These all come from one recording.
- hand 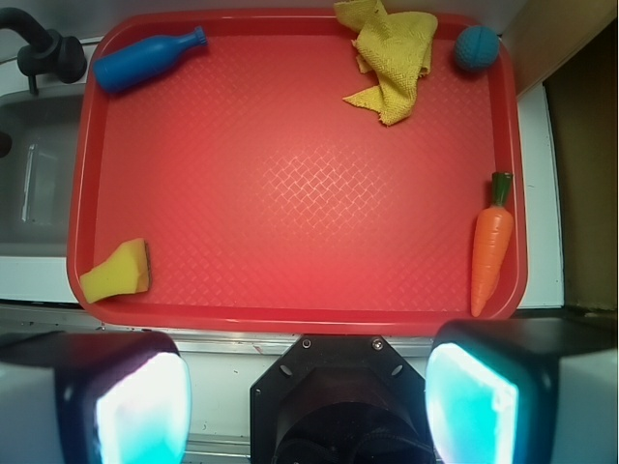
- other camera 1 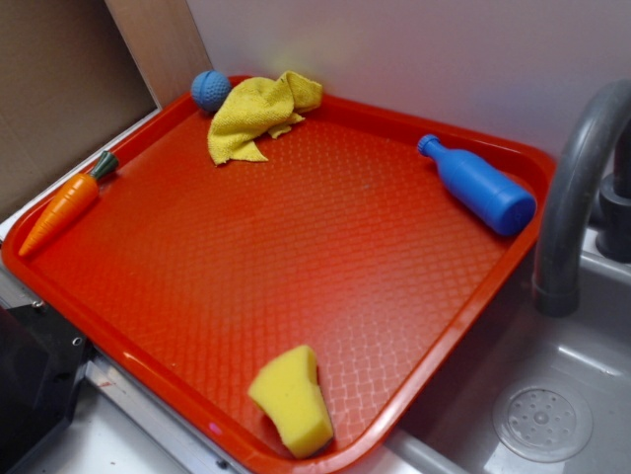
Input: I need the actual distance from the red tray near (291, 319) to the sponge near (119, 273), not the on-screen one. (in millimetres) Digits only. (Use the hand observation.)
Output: 153
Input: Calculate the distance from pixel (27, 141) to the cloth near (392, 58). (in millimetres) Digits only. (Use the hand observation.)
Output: 376
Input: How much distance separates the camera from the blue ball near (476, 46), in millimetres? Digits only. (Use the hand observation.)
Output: 267
